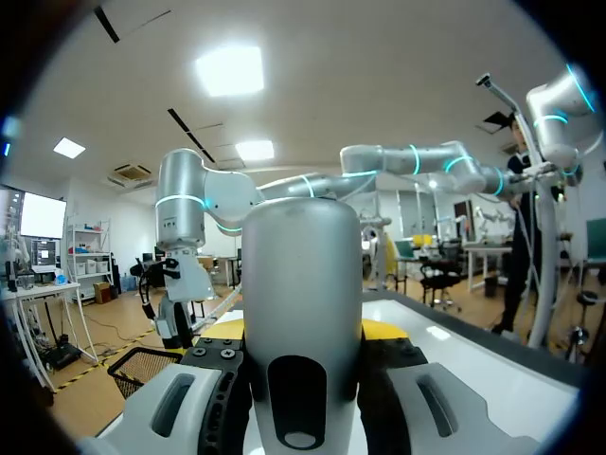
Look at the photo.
Question: Tell me which of point (383, 91) and point (164, 340) sits nearer to the lens.
Answer: point (164, 340)

Question: What's the camera depth reading for point (226, 145)?
Answer: around 9.3 ft

Question: Let me know the depth of point (389, 108).
Answer: around 6.9 ft

Question: Is distance camera to point (326, 124) smaller than 3 ft?
Answer: no

Question: From where this photo was taken, how far away is point (440, 212)?
Answer: around 14.5 ft

Question: Roughly how far is point (341, 113) from point (440, 212) in the actual scene?
Answer: around 12.7 ft

